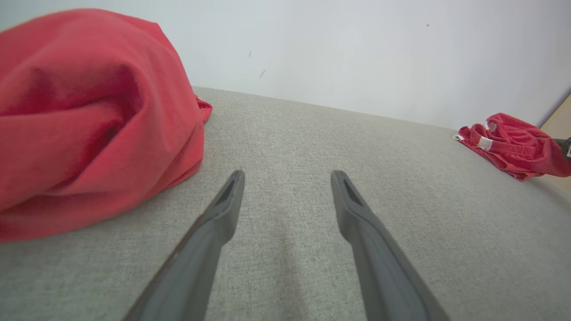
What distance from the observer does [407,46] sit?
52.0 centimetres

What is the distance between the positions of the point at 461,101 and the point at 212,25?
2.448 feet

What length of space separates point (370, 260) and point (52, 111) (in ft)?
0.40

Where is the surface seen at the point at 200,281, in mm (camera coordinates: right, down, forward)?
(-25, 37, 63)

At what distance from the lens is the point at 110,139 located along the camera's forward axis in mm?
91

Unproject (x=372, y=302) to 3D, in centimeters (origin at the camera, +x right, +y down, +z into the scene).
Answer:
(2.4, 4.1, 6.0)

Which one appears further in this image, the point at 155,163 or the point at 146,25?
the point at 146,25

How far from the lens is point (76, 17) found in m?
0.09

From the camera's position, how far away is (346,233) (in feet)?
0.28

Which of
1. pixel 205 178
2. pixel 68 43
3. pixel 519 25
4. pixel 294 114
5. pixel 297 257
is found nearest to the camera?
pixel 68 43

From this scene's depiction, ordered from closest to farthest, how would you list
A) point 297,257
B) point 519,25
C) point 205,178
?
point 297,257, point 205,178, point 519,25

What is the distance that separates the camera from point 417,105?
2.084 feet

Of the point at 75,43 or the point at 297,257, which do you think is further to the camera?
the point at 297,257

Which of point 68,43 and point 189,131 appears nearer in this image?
point 68,43

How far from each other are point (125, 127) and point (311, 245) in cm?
12.2

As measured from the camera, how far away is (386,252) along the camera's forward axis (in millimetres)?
65

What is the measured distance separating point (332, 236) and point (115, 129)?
0.461ft

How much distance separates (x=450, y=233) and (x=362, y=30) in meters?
0.44

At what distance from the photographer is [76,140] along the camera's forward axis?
0.262ft

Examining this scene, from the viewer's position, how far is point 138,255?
0.372 ft

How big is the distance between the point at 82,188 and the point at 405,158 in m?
0.31

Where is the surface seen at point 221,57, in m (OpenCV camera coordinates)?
(-0.123, -0.189, 0.422)

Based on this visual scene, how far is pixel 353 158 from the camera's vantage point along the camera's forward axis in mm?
244
